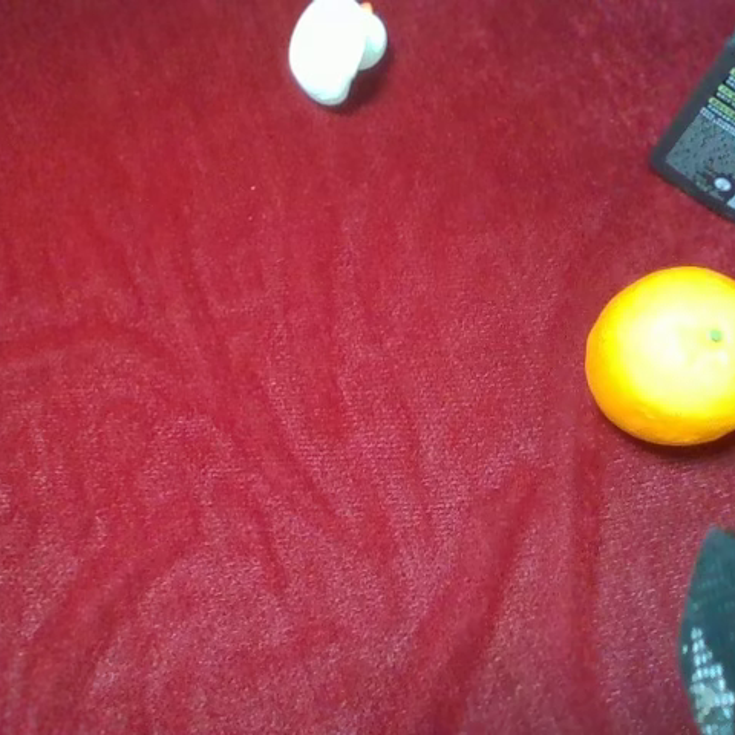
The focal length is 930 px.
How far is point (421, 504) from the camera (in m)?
0.424
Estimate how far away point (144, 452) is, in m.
0.427
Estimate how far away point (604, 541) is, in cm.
42.4
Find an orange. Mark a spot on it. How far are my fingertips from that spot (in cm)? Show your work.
Where the fingertips would meet: pixel (299, 599), depth ≈ 12.4 cm
Orange: pixel (671, 343), depth ≈ 38.2 cm
Forward = object depth - fingertip depth = 38.2 - 12.4 = 25.8 cm
Right of the fingertips ≈ 15.9 cm
Down from the fingertips ≈ -4.2 cm
Straight-line distance = √(forward² + right² + down²) = √(25.8² + 15.9² + (-4.2)²) = 30.6 cm
